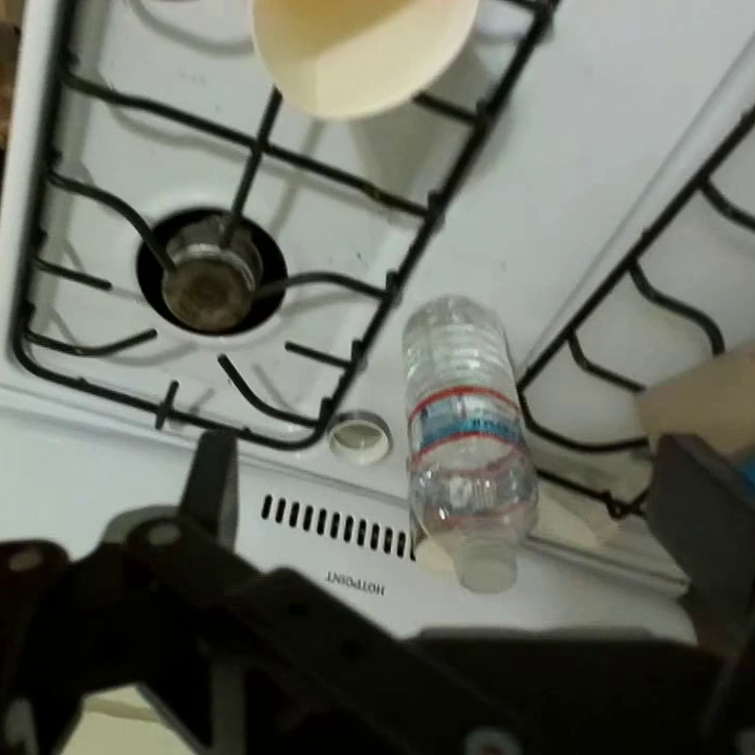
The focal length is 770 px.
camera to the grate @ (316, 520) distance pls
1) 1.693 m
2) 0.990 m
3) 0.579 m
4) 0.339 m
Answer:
3) 0.579 m
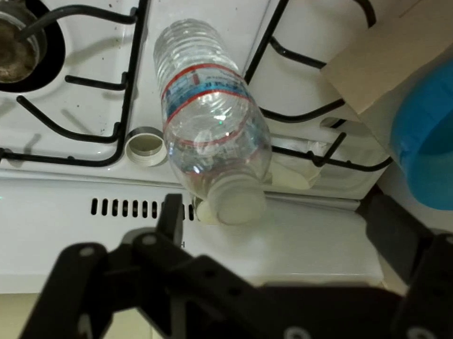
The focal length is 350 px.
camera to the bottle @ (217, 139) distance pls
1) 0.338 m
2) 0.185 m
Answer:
2) 0.185 m
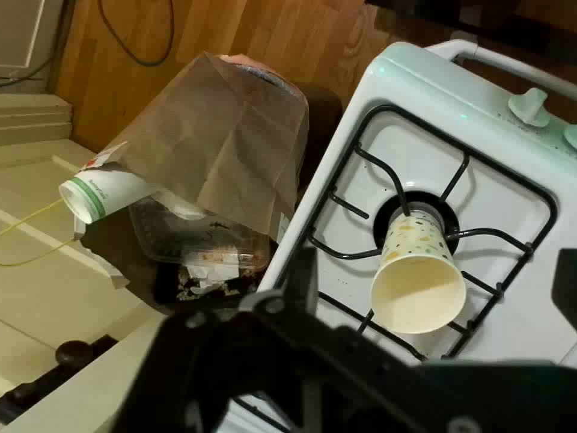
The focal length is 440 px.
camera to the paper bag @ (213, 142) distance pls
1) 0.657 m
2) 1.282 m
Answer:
1) 0.657 m
